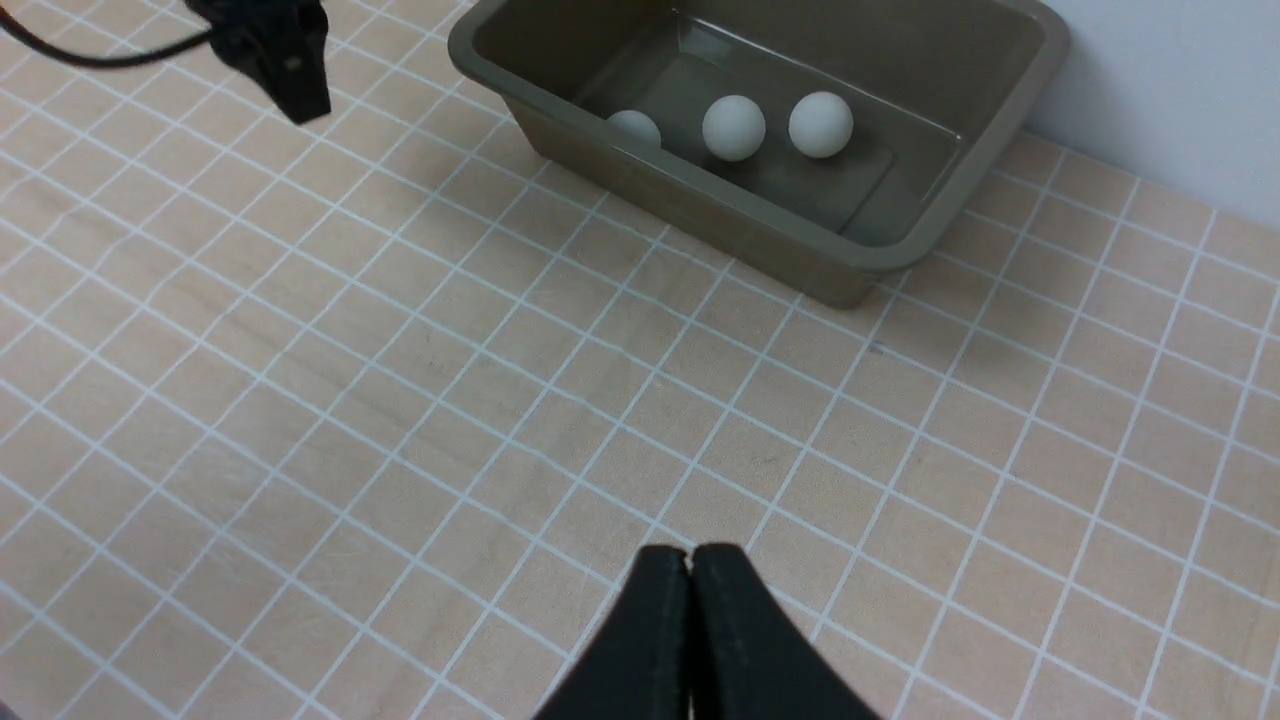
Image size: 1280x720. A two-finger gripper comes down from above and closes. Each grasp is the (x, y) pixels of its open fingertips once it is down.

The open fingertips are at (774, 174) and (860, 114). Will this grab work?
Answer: Yes

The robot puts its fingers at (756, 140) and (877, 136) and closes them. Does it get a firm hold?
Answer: No

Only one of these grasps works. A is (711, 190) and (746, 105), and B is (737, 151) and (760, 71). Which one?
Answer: A

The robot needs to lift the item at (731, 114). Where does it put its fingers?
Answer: [[700, 171], [774, 137]]

